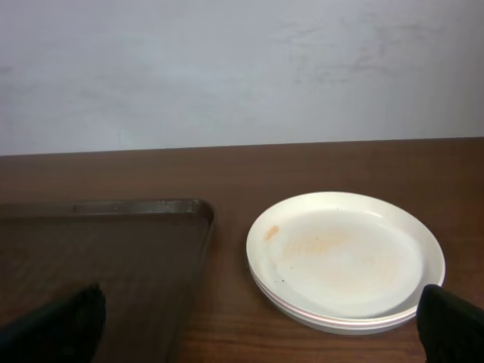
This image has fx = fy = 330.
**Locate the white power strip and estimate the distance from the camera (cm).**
I can't see the white power strip here.

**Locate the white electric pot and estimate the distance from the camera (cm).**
I can't tell, because I don't see any white electric pot.

**Horizontal alignment with the top plate at (344,256) requires moving which way, left or right? Reply in plain English.**
Right, as far as I can tell.

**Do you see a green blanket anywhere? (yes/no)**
No

